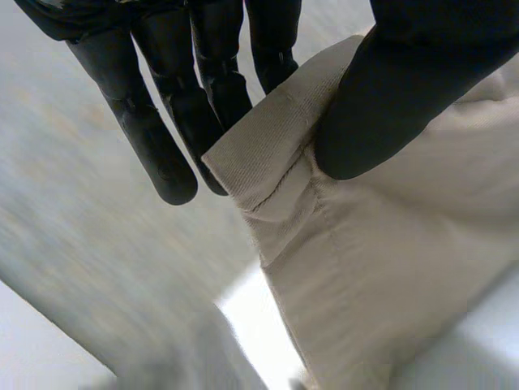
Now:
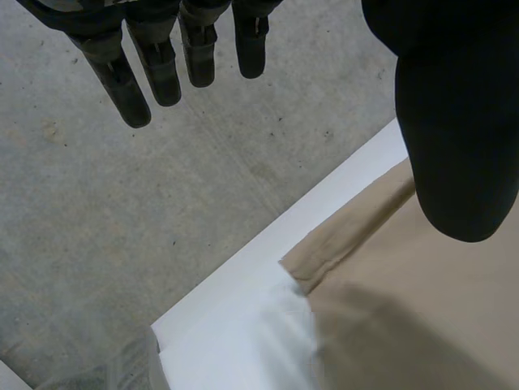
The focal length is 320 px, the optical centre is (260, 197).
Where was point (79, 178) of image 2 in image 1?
[130, 163]
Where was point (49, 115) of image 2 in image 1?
[93, 101]
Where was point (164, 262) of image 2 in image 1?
[224, 242]
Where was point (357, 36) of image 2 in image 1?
out of view
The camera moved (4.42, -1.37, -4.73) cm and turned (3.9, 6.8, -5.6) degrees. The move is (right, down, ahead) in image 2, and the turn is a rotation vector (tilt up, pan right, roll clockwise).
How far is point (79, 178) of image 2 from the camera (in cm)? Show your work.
Match in image 1: (130, 163)
Lens distortion: small
Without the rotation = (130, 163) rotated by (-3.9, -6.8, 5.6) degrees = (88, 169)
Parallax in x = 88 − 79 = 9 px, too small to triangulate
Estimated depth ≈ 60.2 cm
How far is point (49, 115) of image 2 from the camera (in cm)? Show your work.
Match in image 1: (93, 101)
Lens distortion: small
Without the rotation = (93, 101) rotated by (-3.9, -6.8, 5.6) degrees = (55, 100)
Parallax in y = 100 − 115 = -15 px
Pixels from centre = 100 − 197 = -97 px
Depth = (focal length × move down − pixels from centre × move ahead) ÷ parallax = (320 × (-1.37) − (-97) × (-4.73)) ÷ (-15) = (-438.4 − 458.81) ÷ (-15) = -897.21 ÷ (-15) = 59.8 cm
